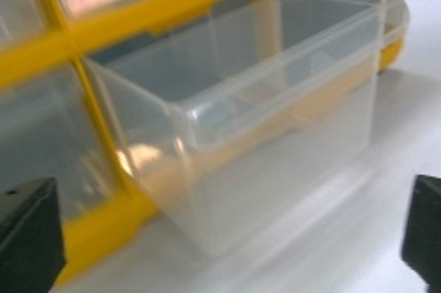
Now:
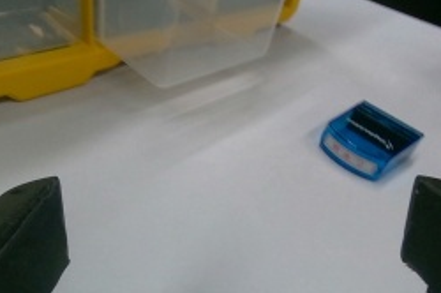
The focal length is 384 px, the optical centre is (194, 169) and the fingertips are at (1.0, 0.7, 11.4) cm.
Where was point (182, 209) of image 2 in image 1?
out of view
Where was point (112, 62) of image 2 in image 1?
[155, 209]
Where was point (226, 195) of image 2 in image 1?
out of view
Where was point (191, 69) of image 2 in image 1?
[254, 217]
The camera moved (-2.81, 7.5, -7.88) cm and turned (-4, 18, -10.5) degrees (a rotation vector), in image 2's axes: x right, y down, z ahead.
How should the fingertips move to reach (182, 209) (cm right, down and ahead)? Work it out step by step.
In image 1: out of view, so can't triangulate
Estimated depth ≈ 20.9 cm
Right of the camera = (x - centre x) × depth / focal length = (182 - 194) × 20.9 / 384 = -0.7 cm
Down from the camera = (y - centre y) × depth / focal length = (209 - 169) × 20.9 / 384 = 2.2 cm
From the fingertips = (right, down, depth) - fingertips = (-0.7, 2.2, 20.9) - (1.0, 0.7, 11.4) = (-1.7, 1.5, 9.5) cm
Would closing now pinch that exact spot? no
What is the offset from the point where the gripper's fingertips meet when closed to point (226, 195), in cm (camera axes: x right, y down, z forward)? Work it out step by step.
In image 1: out of view, so can't triangulate
Estimated depth ≈ 22.3 cm
Right of the camera = (x - centre x) × depth / focal length = (226 - 194) × 22.3 / 384 = 1.9 cm
Down from the camera = (y - centre y) × depth / focal length = (195 - 169) × 22.3 / 384 = 1.5 cm
From the fingertips = (right, down, depth) - fingertips = (1.9, 1.5, 22.3) - (1.0, 0.7, 11.4) = (0.9, 0.8, 10.9) cm
Would closing now pinch that exact spot? no
